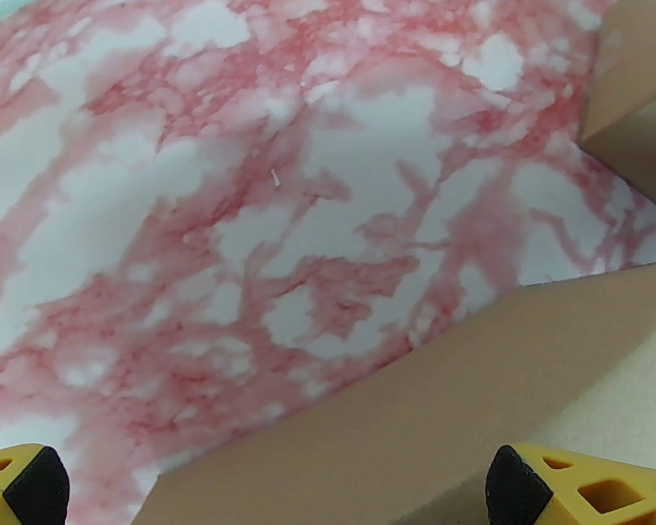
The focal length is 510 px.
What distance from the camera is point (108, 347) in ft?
0.83

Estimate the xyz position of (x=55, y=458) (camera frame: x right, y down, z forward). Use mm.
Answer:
(-54, 42, 87)

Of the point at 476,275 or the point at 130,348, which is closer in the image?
the point at 130,348

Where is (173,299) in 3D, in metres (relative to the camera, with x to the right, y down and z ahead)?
(-0.081, 0.020, 0.262)

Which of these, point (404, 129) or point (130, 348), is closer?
point (130, 348)

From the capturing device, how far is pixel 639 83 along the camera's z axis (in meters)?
0.24

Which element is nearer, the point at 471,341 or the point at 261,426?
the point at 471,341

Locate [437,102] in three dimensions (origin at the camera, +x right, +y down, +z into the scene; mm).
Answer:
(69, -97, 298)

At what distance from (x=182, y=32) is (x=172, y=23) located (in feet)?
0.03

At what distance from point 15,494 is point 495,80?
0.33 meters

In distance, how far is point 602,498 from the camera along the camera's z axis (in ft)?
0.25

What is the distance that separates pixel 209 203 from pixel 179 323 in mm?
67

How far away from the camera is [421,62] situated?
0.985 feet

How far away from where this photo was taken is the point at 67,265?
0.837 ft

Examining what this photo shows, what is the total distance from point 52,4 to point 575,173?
0.37m

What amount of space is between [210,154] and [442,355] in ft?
0.54

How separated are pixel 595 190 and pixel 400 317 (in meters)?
0.17

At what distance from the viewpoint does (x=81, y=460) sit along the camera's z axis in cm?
24.3

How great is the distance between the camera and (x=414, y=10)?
305mm

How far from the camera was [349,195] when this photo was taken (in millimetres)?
282

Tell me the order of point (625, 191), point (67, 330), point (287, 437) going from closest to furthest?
point (287, 437) < point (67, 330) < point (625, 191)

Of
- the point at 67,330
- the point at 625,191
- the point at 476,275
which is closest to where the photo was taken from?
the point at 67,330

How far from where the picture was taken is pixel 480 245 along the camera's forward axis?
11.41 inches
